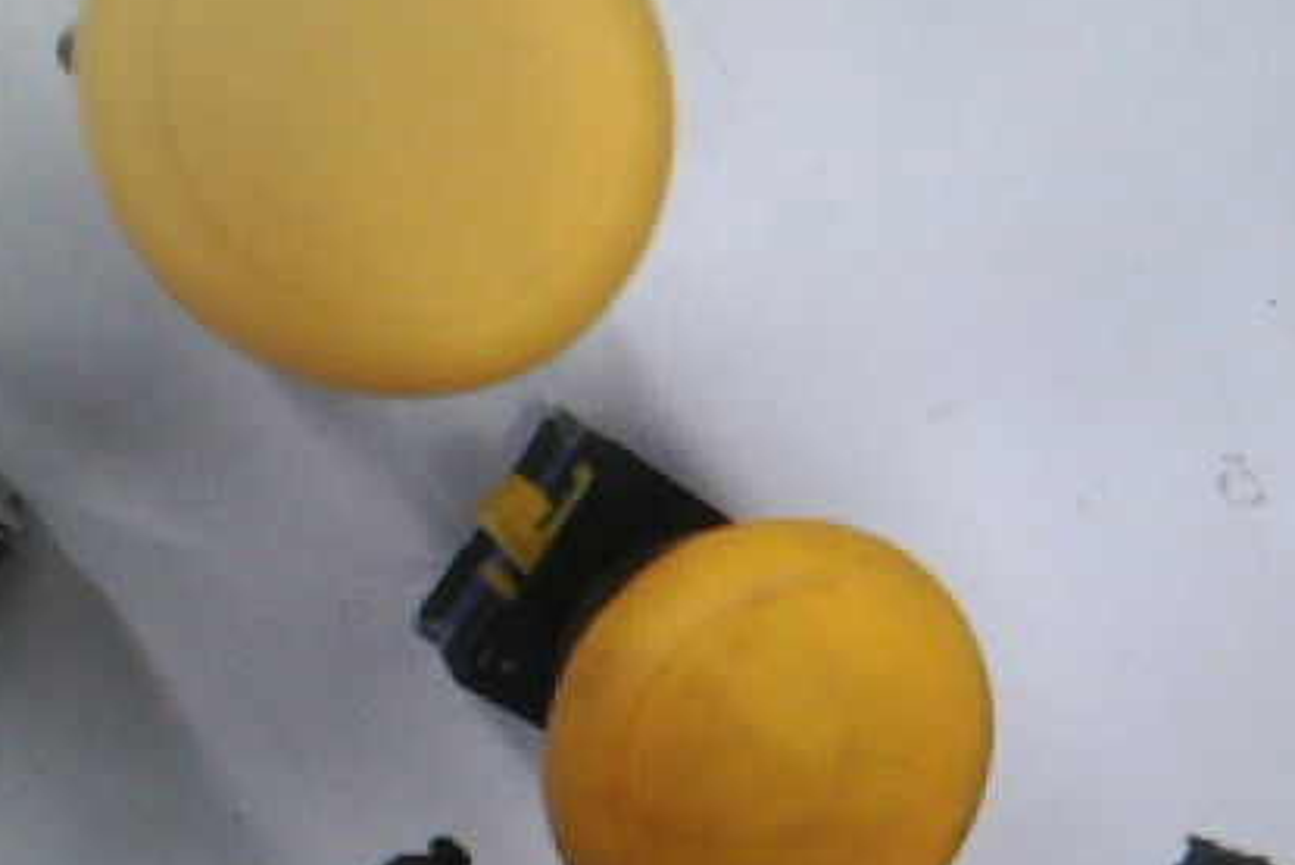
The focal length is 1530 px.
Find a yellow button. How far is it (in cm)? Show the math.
Location: (385, 145)
Opposite edges: (95, 159), (669, 159)
Size in pixels = 669 − 95 = 574 px
Actual size ≈ 3.7 cm
Depth = focal length × actual size / size in pixels = 1530 × 3.7 / 574 = 9.9 cm
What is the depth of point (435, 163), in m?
0.102
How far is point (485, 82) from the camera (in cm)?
10.2
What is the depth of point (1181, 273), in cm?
21.0
